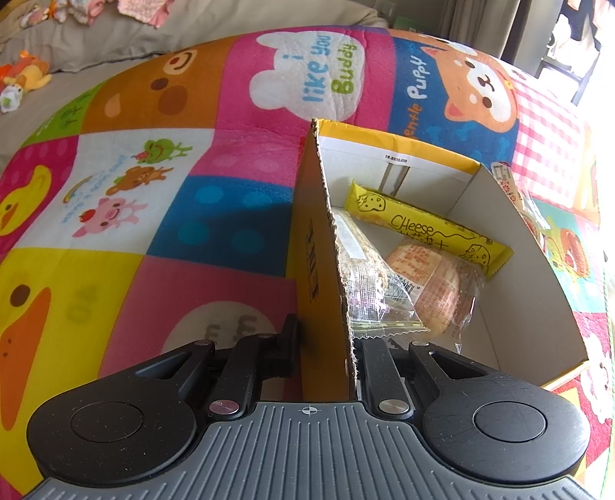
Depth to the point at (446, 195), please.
Around 235 millimeters.

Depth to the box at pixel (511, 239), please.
Around 178 millimeters.

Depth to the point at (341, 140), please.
Around 192 millimeters.

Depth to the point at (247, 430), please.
Around 51 millimeters.

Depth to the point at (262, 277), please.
Around 184 millimeters.

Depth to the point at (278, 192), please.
Around 240 millimeters.

